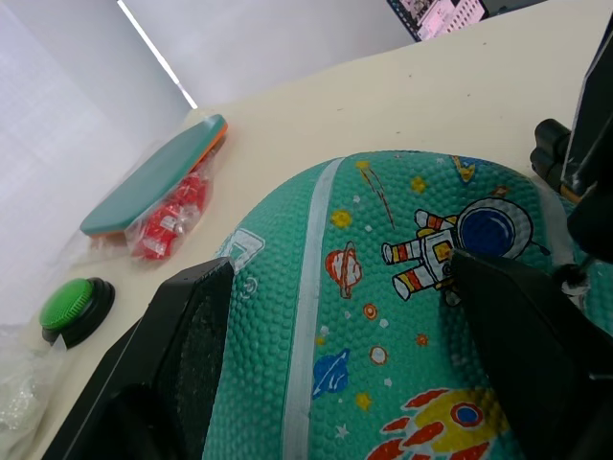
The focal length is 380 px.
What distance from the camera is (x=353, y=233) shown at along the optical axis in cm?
10.4

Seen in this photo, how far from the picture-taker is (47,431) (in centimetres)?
32.7

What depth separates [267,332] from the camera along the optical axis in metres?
0.088

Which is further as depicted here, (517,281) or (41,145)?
(41,145)

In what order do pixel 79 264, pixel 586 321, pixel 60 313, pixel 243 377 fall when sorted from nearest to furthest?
1. pixel 586 321
2. pixel 243 377
3. pixel 60 313
4. pixel 79 264

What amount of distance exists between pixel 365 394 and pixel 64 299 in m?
0.460

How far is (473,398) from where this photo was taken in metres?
0.084

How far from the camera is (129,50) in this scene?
0.815 meters

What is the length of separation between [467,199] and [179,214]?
39.3 centimetres

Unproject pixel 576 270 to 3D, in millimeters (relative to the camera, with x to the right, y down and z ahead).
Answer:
(67, 10, 92)

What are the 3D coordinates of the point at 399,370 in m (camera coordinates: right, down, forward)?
(0.022, 0.032, 0.087)

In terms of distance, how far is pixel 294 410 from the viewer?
7.8cm

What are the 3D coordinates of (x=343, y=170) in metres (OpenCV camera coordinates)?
(0.012, -0.019, 0.120)

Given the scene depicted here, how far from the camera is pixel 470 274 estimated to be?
0.093m

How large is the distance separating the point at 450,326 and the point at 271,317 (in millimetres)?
45

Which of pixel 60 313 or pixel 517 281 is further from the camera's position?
pixel 60 313

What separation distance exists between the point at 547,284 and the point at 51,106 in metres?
0.812

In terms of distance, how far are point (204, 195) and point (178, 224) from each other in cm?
5.5

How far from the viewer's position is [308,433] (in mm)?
76

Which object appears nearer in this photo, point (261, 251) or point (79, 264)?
point (261, 251)

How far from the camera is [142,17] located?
0.845 metres

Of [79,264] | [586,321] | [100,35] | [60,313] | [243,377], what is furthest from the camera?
[100,35]

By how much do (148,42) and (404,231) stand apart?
0.938 m
